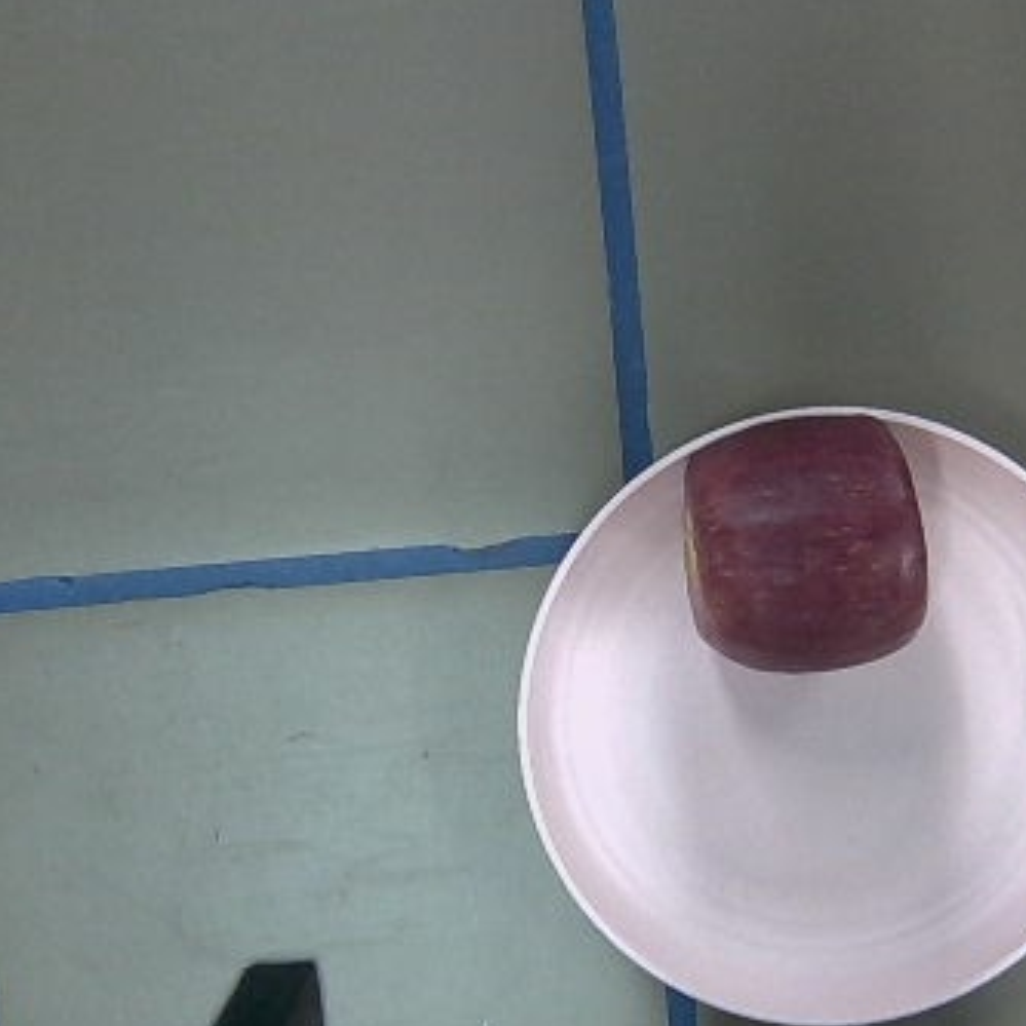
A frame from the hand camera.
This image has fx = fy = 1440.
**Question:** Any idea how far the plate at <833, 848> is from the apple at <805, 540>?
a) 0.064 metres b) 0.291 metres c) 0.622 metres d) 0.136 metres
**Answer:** d) 0.136 metres

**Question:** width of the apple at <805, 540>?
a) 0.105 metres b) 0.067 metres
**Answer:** b) 0.067 metres

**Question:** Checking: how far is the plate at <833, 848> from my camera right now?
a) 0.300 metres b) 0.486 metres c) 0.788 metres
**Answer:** b) 0.486 metres

